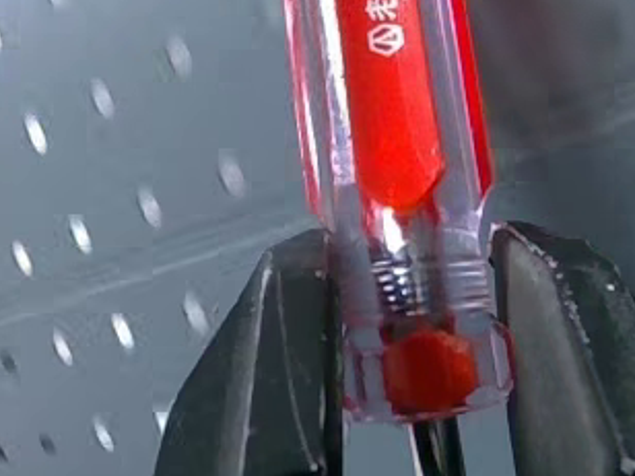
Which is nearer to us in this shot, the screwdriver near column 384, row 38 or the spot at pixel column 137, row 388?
the screwdriver near column 384, row 38

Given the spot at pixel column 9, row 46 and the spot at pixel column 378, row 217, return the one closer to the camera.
the spot at pixel column 378, row 217

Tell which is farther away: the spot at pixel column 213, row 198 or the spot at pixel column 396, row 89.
the spot at pixel column 213, row 198

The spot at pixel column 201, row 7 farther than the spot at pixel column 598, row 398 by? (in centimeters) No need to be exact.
roughly 7 cm

